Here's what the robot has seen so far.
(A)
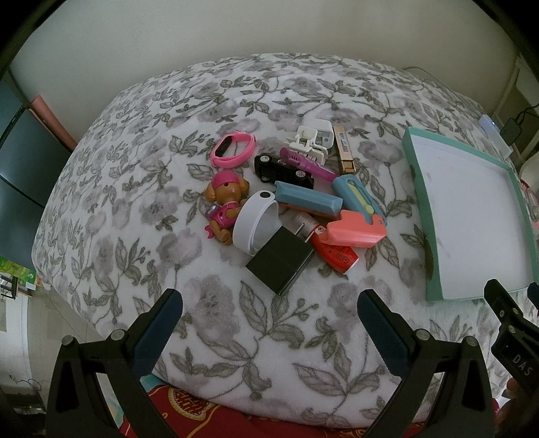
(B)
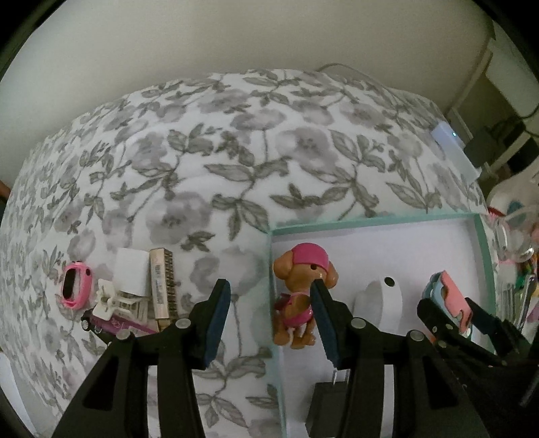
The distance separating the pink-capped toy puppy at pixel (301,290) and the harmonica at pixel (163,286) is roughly 0.116 m.
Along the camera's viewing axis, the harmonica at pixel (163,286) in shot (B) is 0.158 m out.
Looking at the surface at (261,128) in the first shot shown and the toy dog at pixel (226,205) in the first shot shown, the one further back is the surface at (261,128) in the first shot shown.
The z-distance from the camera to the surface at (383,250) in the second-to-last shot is 0.194 m.
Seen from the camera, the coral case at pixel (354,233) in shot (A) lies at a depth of 0.170 m.
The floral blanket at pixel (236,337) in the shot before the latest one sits 0.183 m from the camera.
